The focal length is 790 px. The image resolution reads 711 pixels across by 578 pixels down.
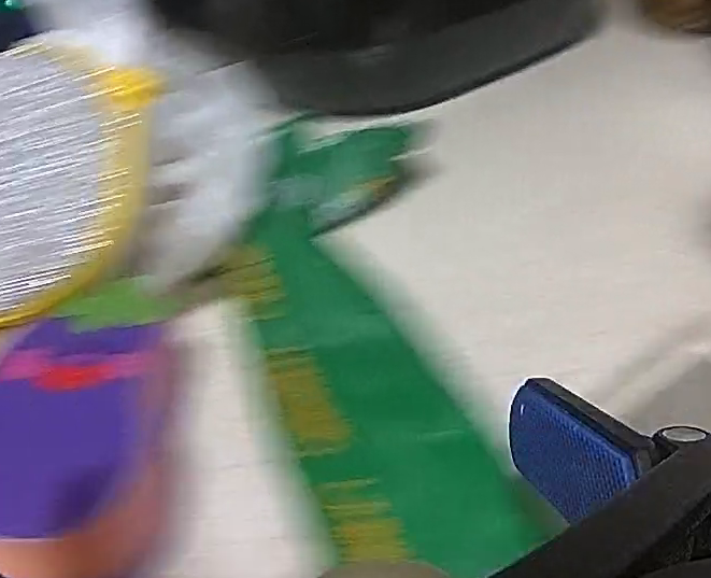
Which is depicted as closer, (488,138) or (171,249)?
(171,249)

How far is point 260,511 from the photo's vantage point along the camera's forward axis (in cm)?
23.1

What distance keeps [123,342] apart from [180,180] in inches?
2.47

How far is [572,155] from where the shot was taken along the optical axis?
0.385 m

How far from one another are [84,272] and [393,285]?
0.123 meters

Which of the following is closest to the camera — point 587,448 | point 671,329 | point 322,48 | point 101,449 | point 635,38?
point 587,448

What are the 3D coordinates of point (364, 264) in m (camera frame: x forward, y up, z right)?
(0.339, 0.010, 0.004)

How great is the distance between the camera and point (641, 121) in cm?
40.0

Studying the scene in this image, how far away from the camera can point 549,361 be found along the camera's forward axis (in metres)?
0.269

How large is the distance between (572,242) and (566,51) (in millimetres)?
225

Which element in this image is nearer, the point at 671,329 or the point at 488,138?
the point at 671,329

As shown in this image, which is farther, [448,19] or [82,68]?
[448,19]

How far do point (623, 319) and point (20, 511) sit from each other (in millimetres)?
209

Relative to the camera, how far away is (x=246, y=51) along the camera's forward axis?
1.291 feet

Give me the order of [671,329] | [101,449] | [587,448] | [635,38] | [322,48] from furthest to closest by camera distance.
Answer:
[635,38] > [322,48] > [671,329] > [101,449] > [587,448]

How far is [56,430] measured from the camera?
0.223 m

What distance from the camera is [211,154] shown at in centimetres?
28.2

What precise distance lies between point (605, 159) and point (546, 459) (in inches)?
11.26

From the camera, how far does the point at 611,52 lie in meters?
0.486

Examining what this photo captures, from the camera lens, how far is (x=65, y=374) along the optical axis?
24.2 cm

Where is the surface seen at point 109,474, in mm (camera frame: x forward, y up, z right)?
(209, -53, -66)

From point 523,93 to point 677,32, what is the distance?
110 mm

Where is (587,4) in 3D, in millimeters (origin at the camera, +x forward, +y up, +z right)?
(442, 165, 144)
